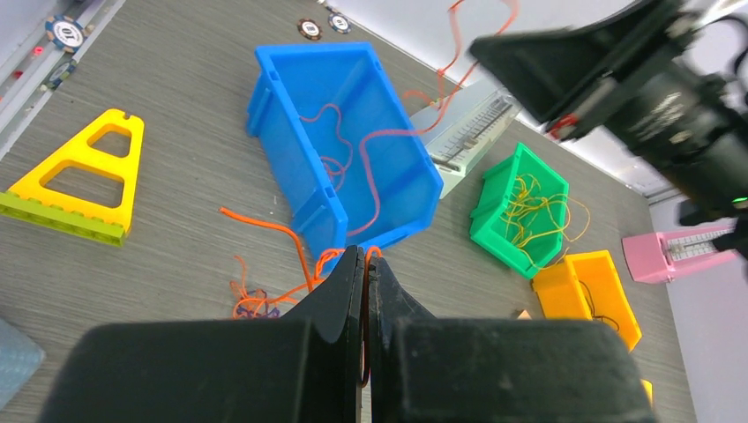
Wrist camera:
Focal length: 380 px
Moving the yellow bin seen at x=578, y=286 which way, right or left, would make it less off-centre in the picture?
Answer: Left.
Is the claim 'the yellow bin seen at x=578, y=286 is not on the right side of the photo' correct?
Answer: No.
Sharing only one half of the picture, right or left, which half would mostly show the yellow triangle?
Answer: Left.
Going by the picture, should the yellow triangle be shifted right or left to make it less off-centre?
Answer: Right.
